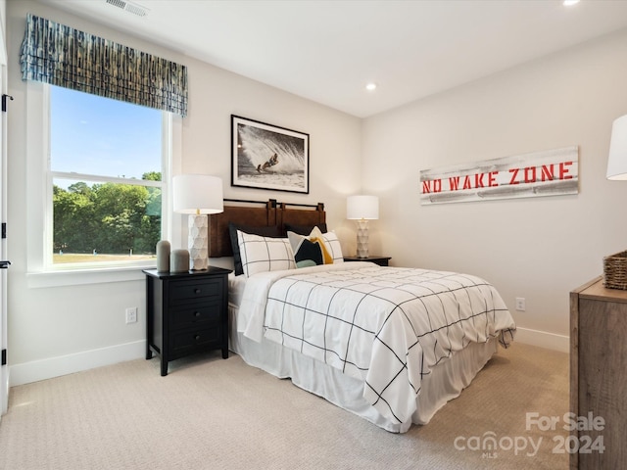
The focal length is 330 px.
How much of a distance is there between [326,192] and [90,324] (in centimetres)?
297

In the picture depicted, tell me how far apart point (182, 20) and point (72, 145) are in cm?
133

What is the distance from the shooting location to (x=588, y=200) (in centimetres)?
288

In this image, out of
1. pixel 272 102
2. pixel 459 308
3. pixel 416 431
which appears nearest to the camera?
pixel 416 431

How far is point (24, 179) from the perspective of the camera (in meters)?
2.34

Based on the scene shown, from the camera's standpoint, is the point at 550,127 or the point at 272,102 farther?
the point at 272,102

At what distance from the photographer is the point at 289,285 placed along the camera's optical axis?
240 centimetres

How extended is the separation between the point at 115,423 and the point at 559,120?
165 inches

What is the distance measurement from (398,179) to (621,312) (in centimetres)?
328

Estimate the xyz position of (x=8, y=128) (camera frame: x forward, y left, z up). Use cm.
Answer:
(228, 213, 74)

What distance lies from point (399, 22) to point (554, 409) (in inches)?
116

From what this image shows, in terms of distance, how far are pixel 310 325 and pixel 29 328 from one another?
205 centimetres

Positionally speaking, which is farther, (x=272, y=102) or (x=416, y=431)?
(x=272, y=102)

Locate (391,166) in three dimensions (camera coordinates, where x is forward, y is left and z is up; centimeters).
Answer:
(444, -106, 93)

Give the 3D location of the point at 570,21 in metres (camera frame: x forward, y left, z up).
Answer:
(2.59, -2.04, 1.70)

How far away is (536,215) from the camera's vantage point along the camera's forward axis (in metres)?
3.16

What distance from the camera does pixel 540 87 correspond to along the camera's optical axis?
10.3 ft

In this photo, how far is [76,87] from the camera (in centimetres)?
249

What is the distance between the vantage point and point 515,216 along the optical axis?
3.29m

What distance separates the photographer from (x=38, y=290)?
2.39 meters

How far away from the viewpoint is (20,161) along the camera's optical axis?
233 centimetres

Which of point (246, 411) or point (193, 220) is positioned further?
point (193, 220)

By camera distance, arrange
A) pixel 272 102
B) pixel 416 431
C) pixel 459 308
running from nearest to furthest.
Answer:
1. pixel 416 431
2. pixel 459 308
3. pixel 272 102
